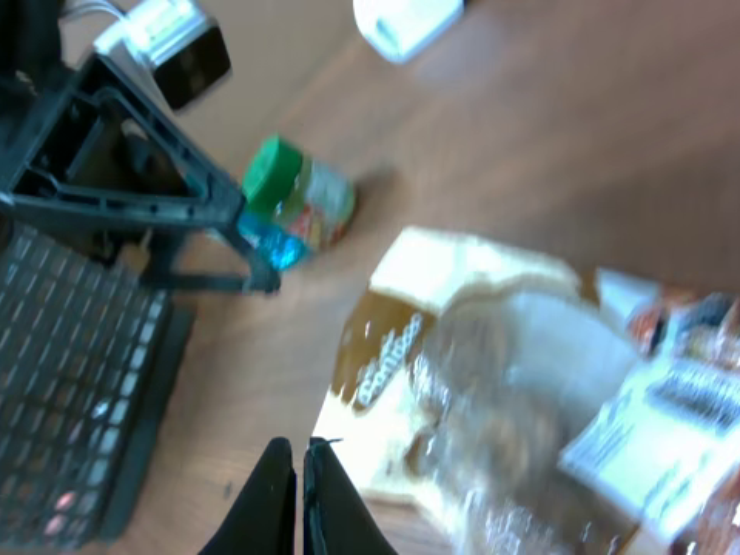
Query: If this photo were flipped top-to-bottom, would the small bottle located at (x=298, y=193) be to the left or right of the white label located at (x=668, y=438)?
Result: left
Query: Which direction, left or right from the camera's perspective, does the small bottle located at (x=298, y=193) travel if someone pushes it directly away from the white label located at (x=668, y=438)?
Result: left
Query: If a photographer sorted just the small bottle located at (x=298, y=193) and the white label located at (x=668, y=438) into near and far layers, would the small bottle located at (x=298, y=193) go in the background or the foreground?
Result: the background
Query: Suppose one were moved onto the camera's line of sight to the other, both keeping their distances. Which of the small bottle located at (x=298, y=193) or the white label located at (x=668, y=438) would be blocked?
Result: the small bottle
